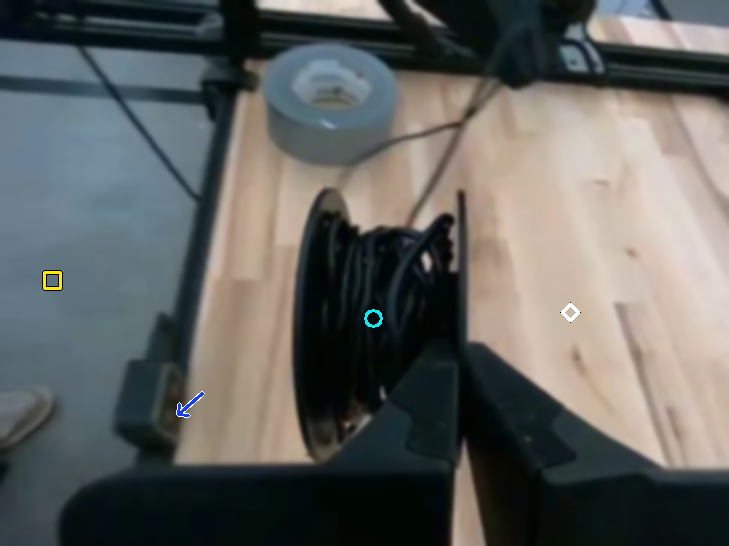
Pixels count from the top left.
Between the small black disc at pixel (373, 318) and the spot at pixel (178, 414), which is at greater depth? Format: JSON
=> {"answer": "spot at pixel (178, 414)"}
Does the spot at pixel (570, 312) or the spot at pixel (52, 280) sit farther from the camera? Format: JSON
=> {"answer": "spot at pixel (52, 280)"}
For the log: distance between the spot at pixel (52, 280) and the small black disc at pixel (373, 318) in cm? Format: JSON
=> {"answer_cm": 140.5}
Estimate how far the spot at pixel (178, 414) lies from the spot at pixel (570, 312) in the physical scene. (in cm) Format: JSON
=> {"answer_cm": 32.7}
